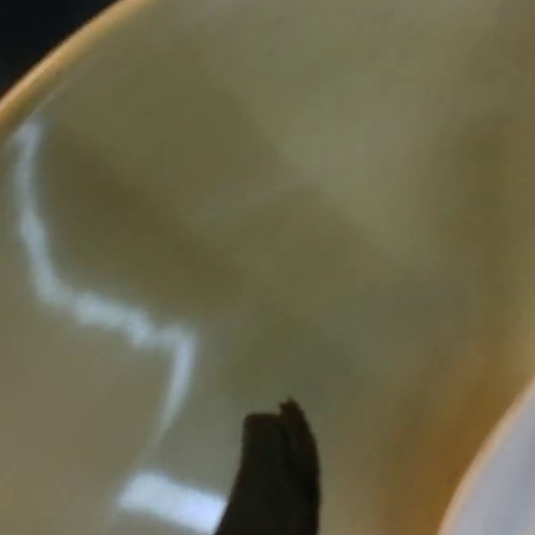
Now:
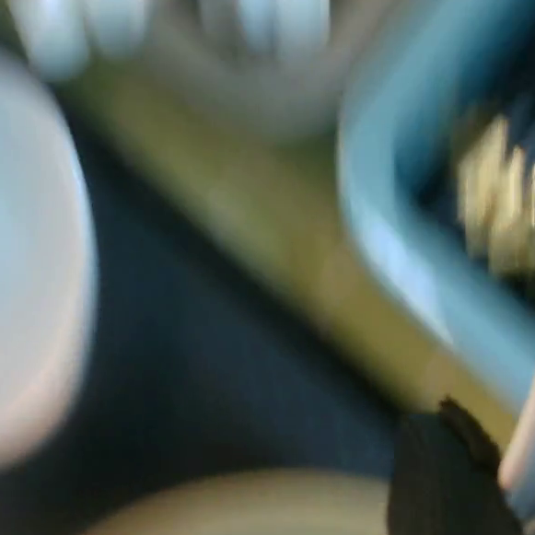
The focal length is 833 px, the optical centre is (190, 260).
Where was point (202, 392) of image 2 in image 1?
out of view
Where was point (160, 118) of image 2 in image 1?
out of view
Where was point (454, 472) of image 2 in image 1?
on the gripper
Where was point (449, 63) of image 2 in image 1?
out of view
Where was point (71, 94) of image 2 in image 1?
out of view
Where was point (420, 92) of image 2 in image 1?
out of view
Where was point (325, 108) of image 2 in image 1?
out of view
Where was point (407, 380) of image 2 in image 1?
out of view
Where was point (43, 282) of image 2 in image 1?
out of view
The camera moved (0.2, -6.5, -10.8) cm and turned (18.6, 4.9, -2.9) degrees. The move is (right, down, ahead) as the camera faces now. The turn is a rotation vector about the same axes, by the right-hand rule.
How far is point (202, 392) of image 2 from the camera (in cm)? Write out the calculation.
Match in image 1: out of view, so can't triangulate
Depth ≈ 31.3 cm
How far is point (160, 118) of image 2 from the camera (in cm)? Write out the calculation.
Match in image 1: out of view, so can't triangulate
Depth ≈ 32.2 cm
